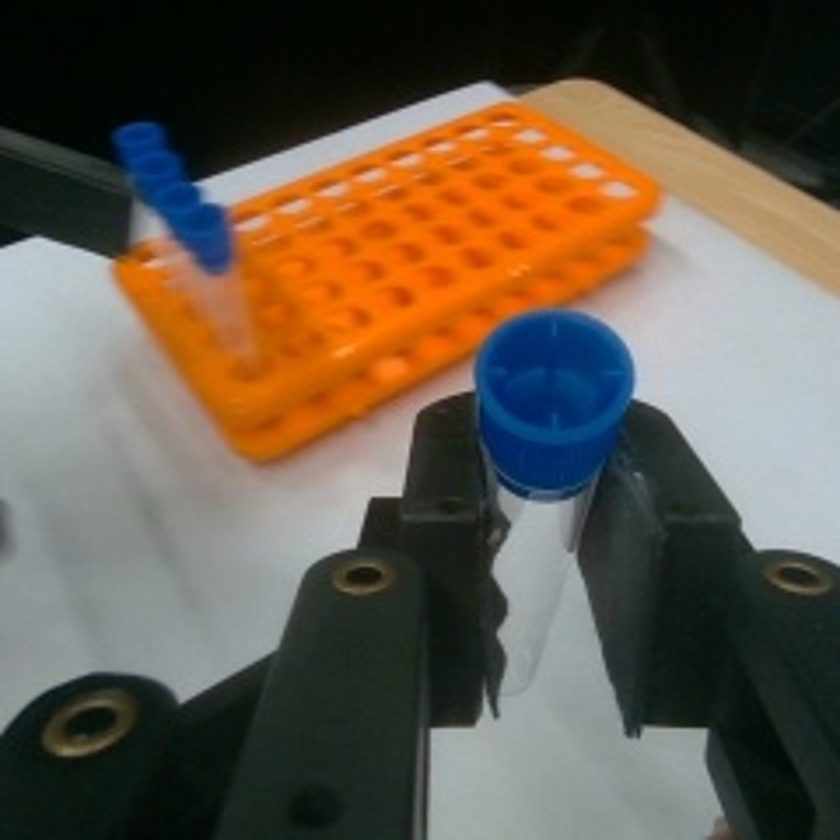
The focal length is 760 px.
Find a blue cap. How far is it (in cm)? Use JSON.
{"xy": [551, 372], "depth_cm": 8.4}
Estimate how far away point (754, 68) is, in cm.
137.8
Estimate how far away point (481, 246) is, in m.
0.345
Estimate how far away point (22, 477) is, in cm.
32.3
